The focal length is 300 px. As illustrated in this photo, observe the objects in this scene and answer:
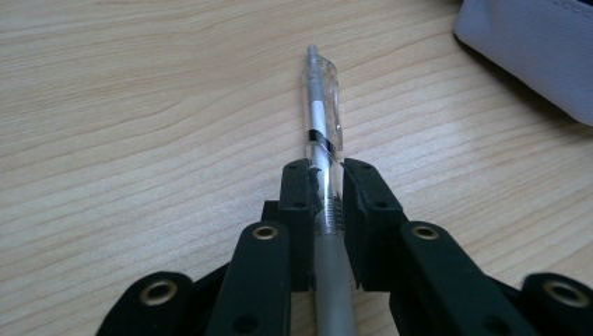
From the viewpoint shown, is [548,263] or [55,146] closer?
[548,263]

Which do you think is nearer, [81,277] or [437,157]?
[81,277]

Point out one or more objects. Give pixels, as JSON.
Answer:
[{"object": "clear pen", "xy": [322, 132]}]

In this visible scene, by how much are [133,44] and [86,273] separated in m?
0.12

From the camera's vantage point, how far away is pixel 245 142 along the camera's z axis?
0.13m

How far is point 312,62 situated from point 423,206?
80 mm

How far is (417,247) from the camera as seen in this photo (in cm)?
6.4

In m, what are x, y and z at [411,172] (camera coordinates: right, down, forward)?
(0.046, 0.002, 0.121)

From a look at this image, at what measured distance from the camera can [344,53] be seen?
0.511 ft

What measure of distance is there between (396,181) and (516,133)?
2.38 inches

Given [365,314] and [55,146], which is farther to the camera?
[55,146]

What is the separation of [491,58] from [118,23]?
0.646 feet

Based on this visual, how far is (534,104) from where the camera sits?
13.9 cm

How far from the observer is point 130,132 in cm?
13.1

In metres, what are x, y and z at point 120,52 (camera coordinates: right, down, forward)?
(-0.092, -0.060, 0.157)

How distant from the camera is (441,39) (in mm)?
161

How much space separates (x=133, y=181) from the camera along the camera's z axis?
0.392 ft

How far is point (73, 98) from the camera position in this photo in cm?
14.1
